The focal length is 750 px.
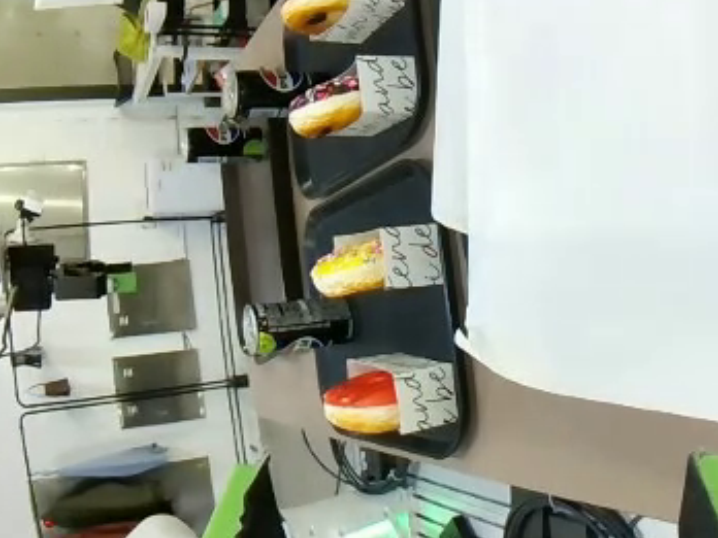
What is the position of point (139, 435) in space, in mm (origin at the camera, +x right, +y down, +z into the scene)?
(-1281, 950, 4124)

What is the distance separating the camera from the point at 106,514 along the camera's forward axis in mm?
3979

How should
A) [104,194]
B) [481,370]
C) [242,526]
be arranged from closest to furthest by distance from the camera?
1. [242,526]
2. [481,370]
3. [104,194]

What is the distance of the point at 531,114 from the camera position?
45.8 centimetres

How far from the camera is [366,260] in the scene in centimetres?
63.7

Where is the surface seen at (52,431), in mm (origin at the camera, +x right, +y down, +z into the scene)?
(-1742, 901, 3915)

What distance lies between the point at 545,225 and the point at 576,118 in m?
0.073

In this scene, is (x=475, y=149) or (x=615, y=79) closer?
(x=615, y=79)

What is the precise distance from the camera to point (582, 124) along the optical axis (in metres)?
0.415

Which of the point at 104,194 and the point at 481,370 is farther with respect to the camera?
the point at 104,194

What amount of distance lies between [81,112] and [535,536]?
380.6 cm

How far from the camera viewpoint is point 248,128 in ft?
3.451

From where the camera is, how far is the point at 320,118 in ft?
2.120

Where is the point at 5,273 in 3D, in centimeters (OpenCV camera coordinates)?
(-43.4, 0.5, 84.6)

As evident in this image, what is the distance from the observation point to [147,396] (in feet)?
13.641

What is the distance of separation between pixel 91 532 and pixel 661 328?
421.7 centimetres

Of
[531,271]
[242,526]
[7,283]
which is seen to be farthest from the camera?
[7,283]

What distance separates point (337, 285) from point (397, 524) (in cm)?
56.9

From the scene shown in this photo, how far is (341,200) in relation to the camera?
32.09 inches

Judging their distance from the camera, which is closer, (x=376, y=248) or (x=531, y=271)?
(x=531, y=271)

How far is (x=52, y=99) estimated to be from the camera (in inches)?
152.06

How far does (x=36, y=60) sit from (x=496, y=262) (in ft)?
13.334

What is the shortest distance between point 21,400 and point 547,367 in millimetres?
3997
